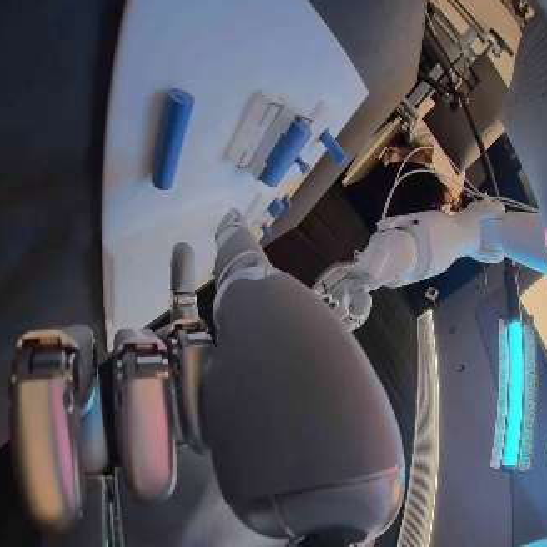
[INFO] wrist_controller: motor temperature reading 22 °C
I'd like to know the distance between the peg located at (172, 137) and the surface at (82, 279). Roughly is fine.

12 cm

depth of the surface at (62, 157)
Roughly is fine.

7 cm

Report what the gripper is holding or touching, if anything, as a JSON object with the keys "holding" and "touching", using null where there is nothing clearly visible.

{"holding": null, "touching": null}

Which object lies further away from the lens, the surface at (82, 279) or the peg located at (172, 137)?

The surface at (82, 279)

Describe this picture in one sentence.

A robotic hand with grey fingers is in front of a white tabletop with several blue pieces on it, with another white robotic arm and a glowing cyan light strip off to the right.

From this vantage point, how far off is the surface at (209, 220)? Roughly is fine.

24 cm

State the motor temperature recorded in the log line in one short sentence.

The motor temperature recorded is 22 °C.

